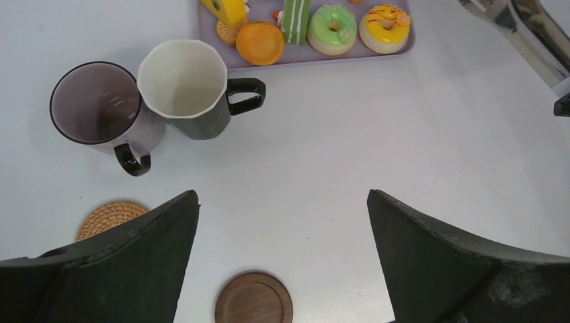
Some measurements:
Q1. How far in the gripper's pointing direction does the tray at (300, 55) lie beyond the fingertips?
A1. 29.1 cm

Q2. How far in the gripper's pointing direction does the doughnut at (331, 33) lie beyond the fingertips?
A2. 29.4 cm

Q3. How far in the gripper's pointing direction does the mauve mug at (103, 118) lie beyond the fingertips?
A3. 19.0 cm

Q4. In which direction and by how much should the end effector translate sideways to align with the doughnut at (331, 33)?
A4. 6.3 cm right

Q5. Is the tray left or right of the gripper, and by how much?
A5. 2.2 cm right

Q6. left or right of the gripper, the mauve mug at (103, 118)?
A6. Left

